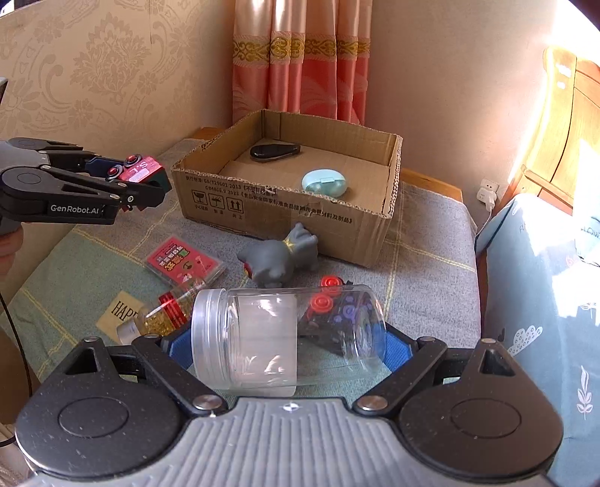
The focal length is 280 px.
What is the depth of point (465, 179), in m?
0.998
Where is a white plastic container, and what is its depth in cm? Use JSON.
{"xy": [257, 342], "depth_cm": 11.2}
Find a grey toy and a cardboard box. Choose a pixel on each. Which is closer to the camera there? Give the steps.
Grey toy: pixel (272, 262), depth ≈ 25.9 cm
Cardboard box: pixel (224, 190), depth ≈ 29.3 cm
Comparison: 25.9 < 29.3
Closer to the camera: grey toy
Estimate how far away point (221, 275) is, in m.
0.297
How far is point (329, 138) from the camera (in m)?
0.454
